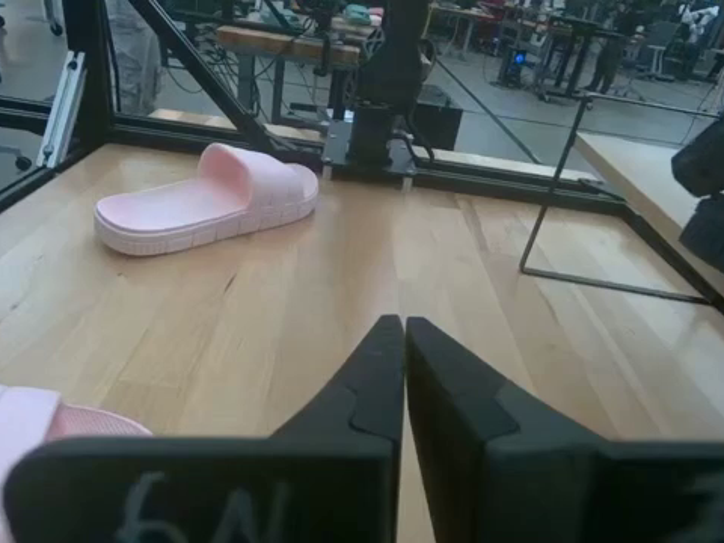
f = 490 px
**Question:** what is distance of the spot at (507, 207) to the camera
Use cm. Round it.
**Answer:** 66 cm

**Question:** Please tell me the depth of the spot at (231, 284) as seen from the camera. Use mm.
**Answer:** 409 mm

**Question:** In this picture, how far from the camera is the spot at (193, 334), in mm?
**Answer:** 348 mm

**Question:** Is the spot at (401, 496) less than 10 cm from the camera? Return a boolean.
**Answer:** False

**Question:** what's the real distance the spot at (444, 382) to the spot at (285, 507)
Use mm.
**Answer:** 46 mm

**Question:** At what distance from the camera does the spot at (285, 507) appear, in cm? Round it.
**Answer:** 4 cm

